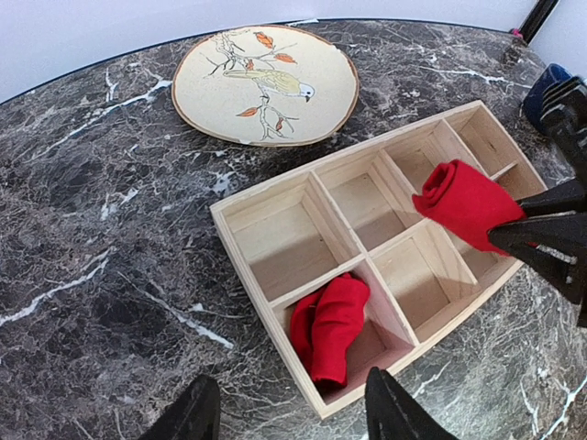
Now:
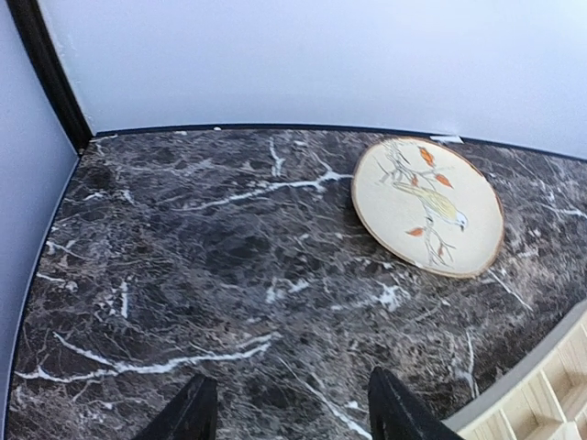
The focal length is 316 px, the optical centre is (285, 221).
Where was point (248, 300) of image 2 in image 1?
[85, 222]
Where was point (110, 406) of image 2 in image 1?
[0, 361]
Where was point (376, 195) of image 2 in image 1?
[203, 88]
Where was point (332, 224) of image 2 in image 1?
[161, 128]
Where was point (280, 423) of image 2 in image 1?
[129, 340]
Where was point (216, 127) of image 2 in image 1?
[62, 77]
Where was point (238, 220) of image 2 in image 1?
[75, 152]
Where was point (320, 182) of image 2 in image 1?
[150, 93]
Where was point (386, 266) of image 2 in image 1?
[219, 154]
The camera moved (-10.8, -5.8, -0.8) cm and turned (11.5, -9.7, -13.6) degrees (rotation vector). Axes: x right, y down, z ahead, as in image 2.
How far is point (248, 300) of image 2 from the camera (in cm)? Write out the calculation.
Match in image 1: (85, 222)
Lens distortion: too large to triangulate
Depth: about 29.0 cm
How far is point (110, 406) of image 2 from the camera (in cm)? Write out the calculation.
Match in image 1: (0, 361)
Lens distortion: too large to triangulate
Depth: about 22.2 cm
